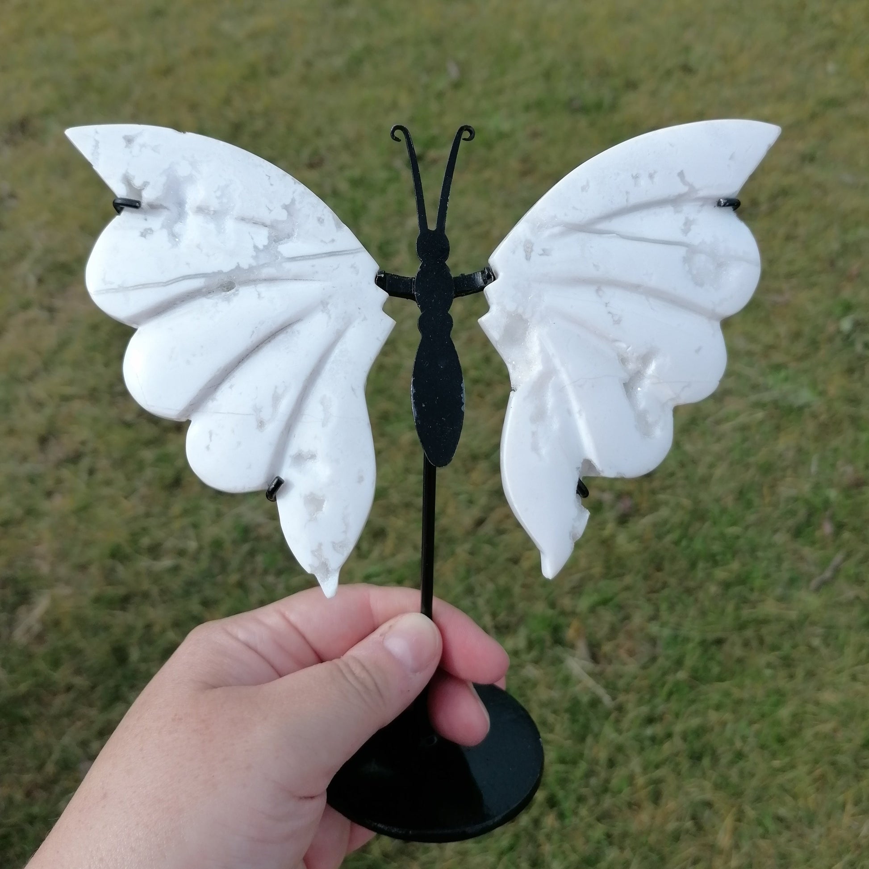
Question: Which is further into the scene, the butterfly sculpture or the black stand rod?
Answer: The black stand rod, it's more distant.

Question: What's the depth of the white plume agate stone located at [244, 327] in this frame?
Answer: The camera is 29.7 cm from the white plume agate stone located at [244, 327].

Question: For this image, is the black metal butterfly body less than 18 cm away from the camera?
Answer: nope

